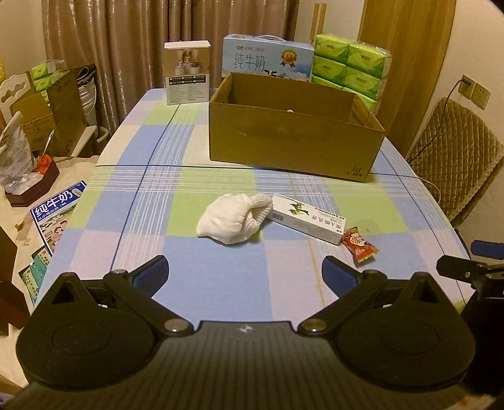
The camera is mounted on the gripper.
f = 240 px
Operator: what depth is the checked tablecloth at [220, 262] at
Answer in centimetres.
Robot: roughly 31.1 centimetres
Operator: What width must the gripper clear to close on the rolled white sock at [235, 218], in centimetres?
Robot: roughly 9.7 centimetres
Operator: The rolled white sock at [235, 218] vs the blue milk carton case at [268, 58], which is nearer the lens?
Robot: the rolled white sock
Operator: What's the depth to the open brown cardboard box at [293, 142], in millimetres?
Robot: roughly 416 millimetres
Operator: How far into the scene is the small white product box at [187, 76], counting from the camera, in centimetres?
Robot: roughly 59.2 centimetres
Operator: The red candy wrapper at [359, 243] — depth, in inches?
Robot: roughly 12.7 inches
